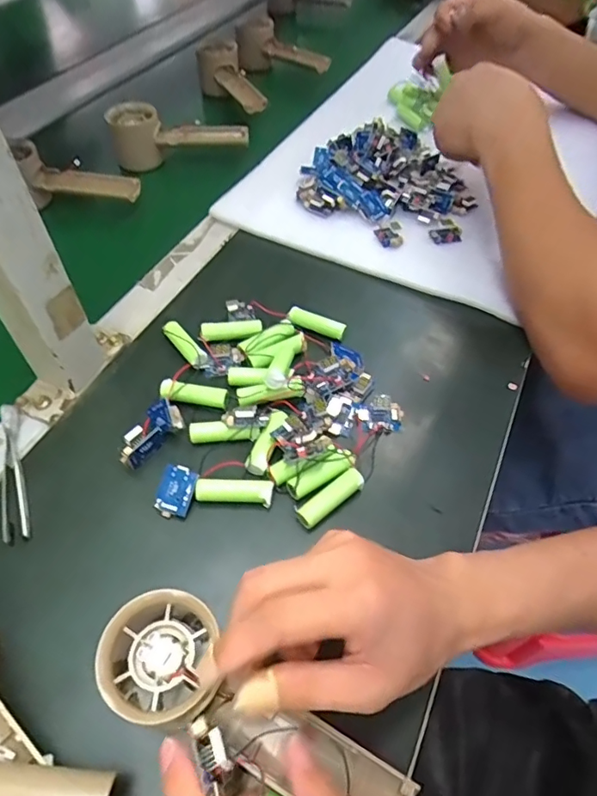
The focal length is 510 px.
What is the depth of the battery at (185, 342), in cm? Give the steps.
Opposite edges: (165, 324), (204, 366)
Actual size ≈ 4.7 cm
Size in pixels = √((204 − 165)² + (366 − 324)²) = 57 px
Depth = focal length × actual size ÷ size in pixels = 510 × 4.7 ÷ 57 = 42.1 cm
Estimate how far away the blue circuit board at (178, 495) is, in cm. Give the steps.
Opposite edges: (183, 466), (167, 518)
Actual size ≈ 3.6 cm
Size in pixels = √((183 − 167)² + (518 − 466)²) = 54 px
Depth = focal length × actual size ÷ size in pixels = 510 × 3.6 ÷ 54 = 34.0 cm
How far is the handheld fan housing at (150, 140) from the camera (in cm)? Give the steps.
Opposite edges: (117, 160), (247, 127)
Actual size ≈ 15.6 cm
Size in pixels = √((247 − 117)² + (160 − 127)²) = 134 px
Depth = focal length × actual size ÷ size in pixels = 510 × 15.6 ÷ 134 = 59.4 cm
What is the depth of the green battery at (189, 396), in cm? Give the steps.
Opposite edges: (159, 388), (226, 400)
Actual size ≈ 5.1 cm
Size in pixels = √((226 − 159)² + (400 − 388)²) = 68 px
Depth = focal length × actual size ÷ size in pixels = 510 × 5.1 ÷ 68 = 38.2 cm
